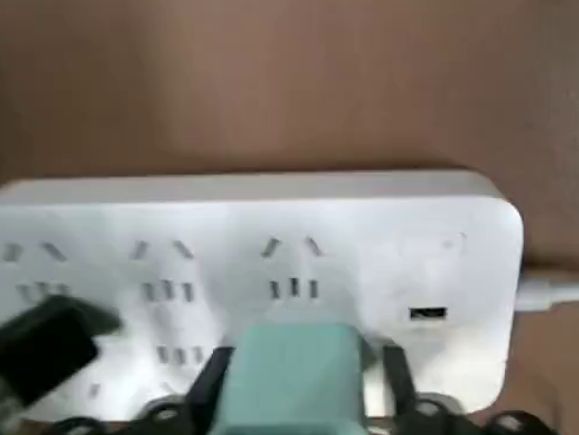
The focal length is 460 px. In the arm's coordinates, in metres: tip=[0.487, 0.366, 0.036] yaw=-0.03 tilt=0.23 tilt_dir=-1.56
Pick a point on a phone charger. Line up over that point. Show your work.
Phone charger: at (293, 396)
Spot straight below the gripper: (312, 364)
Offset right in the image ~ -0.003 m
Offset up in the image ~ 0.019 m (measured parallel to the ground, though from here the point appears below the landing spot)
Image right, in the arm's axes = (cos(yaw), sin(yaw)) = (cos(-0.03), sin(-0.03)) = (1.000, -0.030)
Image up, in the arm's axes = (-sin(yaw), cos(yaw)) = (0.030, 1.000)
Move = offset right * image right + offset up * image up = -0.003 * (1.000, -0.030) + 0.019 * (0.030, 1.000) = (-0.002, 0.019) m
New position = tip + move = (0.487, 0.366) + (-0.002, 0.019) = (0.485, 0.385) m
Length of the move = sqrt((-0.002)**2 + 0.019**2) = 0.019 m
Lined up before moving (within 0.02 m)? 0.019 < 0.02, so yes
